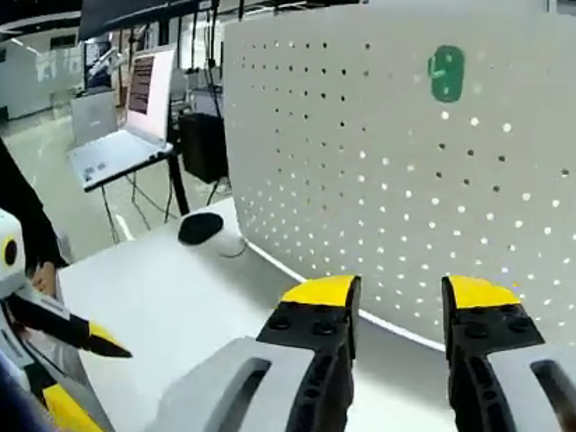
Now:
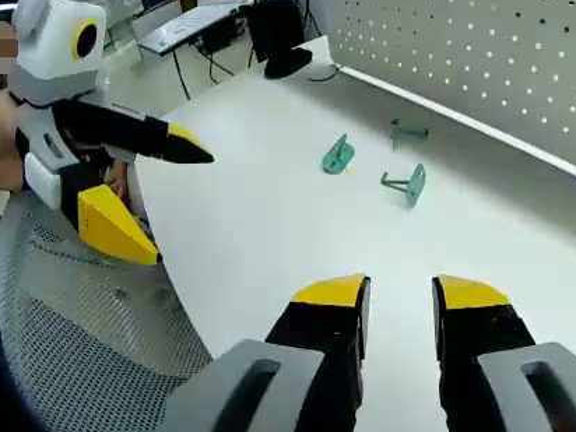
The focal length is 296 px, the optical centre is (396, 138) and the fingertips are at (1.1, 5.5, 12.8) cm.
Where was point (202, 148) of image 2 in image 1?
[120, 347]
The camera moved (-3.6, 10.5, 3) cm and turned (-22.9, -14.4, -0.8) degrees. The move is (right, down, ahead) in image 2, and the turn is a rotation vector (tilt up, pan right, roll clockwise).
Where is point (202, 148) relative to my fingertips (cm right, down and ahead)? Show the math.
Match in image 1: (120, 347)
Lens distortion: too large to triangulate
Estimated depth ≈ 20.2 cm
Right of the camera ≈ -15.7 cm
Down from the camera ≈ 0.9 cm
Offset = (right, down, depth) - fingertips = (-15.7, 0.9, 20.2) - (1.1, 5.5, 12.8) = (-16.8, -4.6, 7.4) cm
Between the fingers? no
